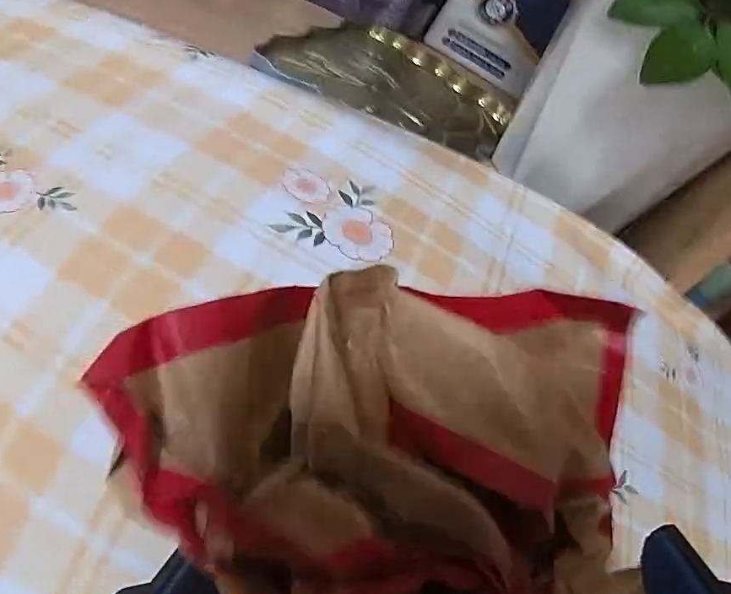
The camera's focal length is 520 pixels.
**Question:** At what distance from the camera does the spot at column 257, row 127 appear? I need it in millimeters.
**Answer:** 289

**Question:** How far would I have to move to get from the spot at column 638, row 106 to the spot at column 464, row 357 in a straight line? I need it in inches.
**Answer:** 11.6

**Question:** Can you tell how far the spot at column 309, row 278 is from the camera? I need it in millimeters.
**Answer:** 235

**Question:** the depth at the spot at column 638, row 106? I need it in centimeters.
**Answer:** 29.7

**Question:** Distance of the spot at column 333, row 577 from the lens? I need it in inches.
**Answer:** 3.1

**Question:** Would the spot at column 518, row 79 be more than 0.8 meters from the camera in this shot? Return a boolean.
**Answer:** False

